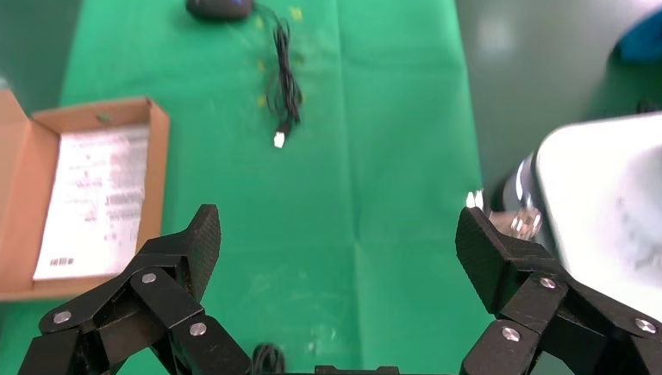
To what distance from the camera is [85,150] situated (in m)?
0.52

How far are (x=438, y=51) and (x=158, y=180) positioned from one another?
0.42 metres

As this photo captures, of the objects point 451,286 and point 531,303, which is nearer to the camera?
point 531,303

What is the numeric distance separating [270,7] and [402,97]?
260mm

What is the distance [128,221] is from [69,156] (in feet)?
0.48

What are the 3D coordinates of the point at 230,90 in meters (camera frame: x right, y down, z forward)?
(-0.144, -0.139, 0.534)

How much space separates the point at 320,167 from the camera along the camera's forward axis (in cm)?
47.9

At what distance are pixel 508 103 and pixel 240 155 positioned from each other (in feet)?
1.16

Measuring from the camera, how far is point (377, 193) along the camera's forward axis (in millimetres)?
460

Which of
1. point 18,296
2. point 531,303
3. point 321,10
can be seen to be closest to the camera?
point 531,303

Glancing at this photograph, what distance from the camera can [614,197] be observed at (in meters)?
0.39

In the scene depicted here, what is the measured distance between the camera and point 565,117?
0.48 meters

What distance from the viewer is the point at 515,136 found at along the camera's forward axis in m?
0.48

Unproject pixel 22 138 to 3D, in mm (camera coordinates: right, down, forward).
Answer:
(-410, -66, 481)

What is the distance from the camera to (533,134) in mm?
476

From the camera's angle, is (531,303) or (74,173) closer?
(531,303)

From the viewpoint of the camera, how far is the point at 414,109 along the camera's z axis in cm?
49.8

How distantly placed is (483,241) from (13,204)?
1.811 ft

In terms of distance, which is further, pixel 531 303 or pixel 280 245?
pixel 280 245

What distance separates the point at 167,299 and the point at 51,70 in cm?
66.3

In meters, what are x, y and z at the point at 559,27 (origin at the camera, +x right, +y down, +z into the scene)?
(0.318, -0.223, 0.533)

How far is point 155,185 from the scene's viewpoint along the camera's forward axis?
1.537ft

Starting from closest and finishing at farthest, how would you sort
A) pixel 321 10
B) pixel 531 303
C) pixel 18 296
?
pixel 531 303 → pixel 18 296 → pixel 321 10
